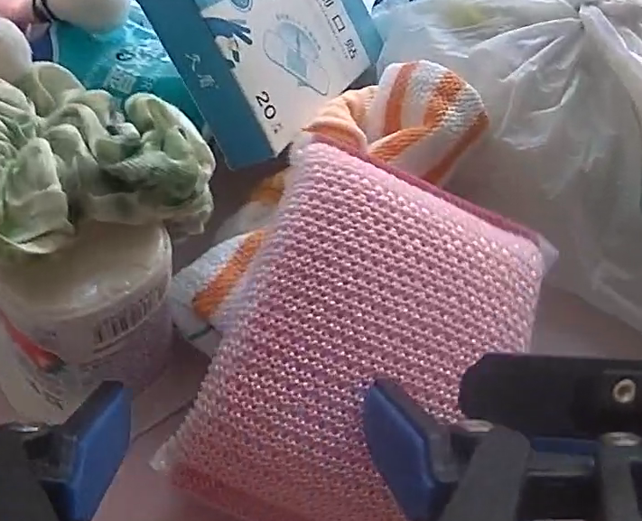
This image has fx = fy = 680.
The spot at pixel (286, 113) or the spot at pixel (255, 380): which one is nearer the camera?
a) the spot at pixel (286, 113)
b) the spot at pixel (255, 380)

b

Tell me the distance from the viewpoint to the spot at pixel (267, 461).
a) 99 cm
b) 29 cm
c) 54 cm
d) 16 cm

d

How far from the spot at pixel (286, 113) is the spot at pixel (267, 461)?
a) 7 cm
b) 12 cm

b

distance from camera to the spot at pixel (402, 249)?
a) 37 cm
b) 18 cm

b

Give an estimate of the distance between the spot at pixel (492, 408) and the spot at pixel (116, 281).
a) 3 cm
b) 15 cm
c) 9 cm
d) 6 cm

c

